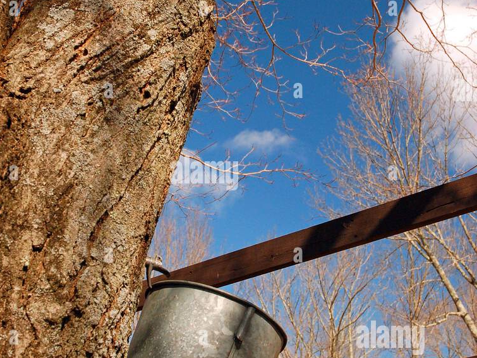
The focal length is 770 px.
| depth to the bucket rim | 39.6 in |
